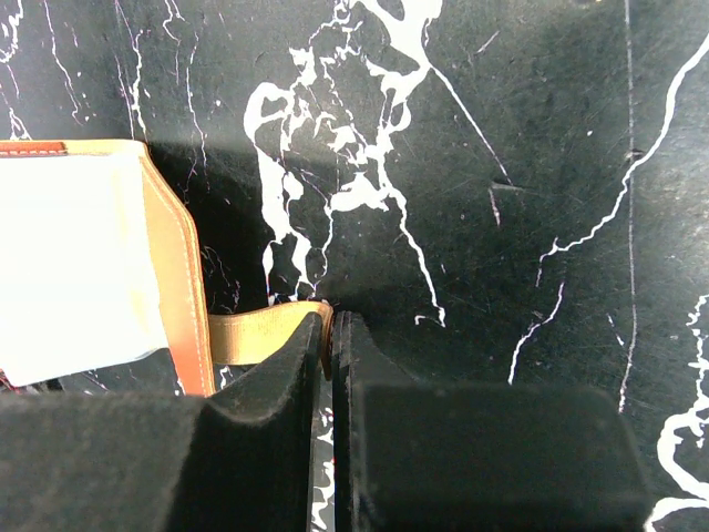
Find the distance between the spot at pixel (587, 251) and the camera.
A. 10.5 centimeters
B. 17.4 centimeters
A
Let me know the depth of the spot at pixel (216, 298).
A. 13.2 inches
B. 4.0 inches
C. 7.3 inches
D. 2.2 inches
C
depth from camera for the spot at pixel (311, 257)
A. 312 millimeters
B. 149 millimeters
B
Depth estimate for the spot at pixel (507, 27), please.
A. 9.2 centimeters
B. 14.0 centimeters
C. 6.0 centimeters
A
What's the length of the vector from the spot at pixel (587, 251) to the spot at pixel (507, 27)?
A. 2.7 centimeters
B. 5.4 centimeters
B
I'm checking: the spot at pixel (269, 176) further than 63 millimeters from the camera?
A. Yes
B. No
A
